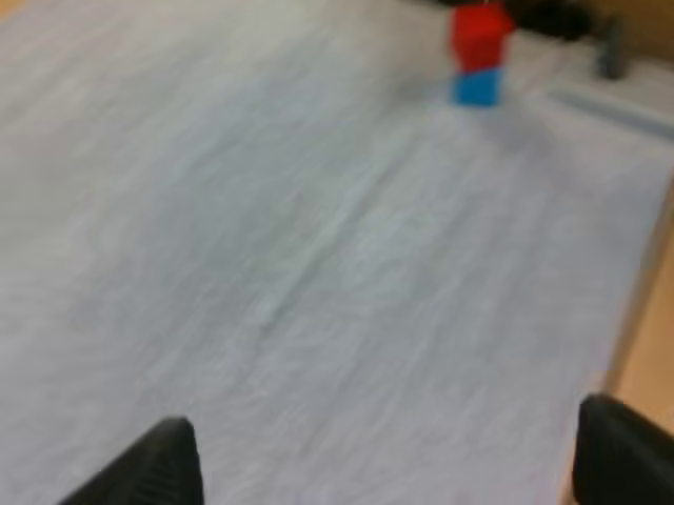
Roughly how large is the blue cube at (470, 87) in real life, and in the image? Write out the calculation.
Actual span ≈ 3.9 cm
Opposite edges: (453, 87), (499, 87)
Apparent span = 499 − 453 = 46 px
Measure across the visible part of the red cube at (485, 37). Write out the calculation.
Actual span ≈ 4.7 cm
Opposite edges: (450, 37), (507, 37)
Apparent span = 507 − 450 = 57 px
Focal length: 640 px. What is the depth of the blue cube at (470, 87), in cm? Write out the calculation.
Depth = focal length × actual span / apparent span = 640 × 3.9 / 46 = 54.3 cm
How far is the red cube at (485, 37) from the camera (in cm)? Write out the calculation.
Depth = focal length × actual span / apparent span = 640 × 4.7 / 57 = 52.8 cm
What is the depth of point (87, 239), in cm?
48.5
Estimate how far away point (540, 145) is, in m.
0.528
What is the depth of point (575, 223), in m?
0.484
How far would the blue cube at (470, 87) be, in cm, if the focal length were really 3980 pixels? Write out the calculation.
Depth = focal length × actual span / apparent span = 3980 × 3.9 / 46 = 337.4 cm
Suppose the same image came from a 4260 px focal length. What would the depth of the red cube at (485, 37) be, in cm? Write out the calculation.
Depth = focal length × actual span / apparent span = 4260 × 4.7 / 57 = 351.3 cm
